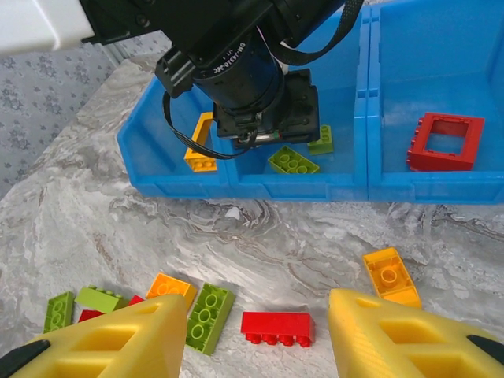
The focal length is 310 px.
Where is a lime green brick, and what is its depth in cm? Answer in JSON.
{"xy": [214, 302], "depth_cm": 33.0}
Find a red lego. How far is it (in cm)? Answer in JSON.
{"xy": [468, 127], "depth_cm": 32.5}
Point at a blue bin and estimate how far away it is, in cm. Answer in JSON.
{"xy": [436, 51], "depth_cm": 39.5}
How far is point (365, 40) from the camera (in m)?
0.34
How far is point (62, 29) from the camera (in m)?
0.14
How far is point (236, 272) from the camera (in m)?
0.35
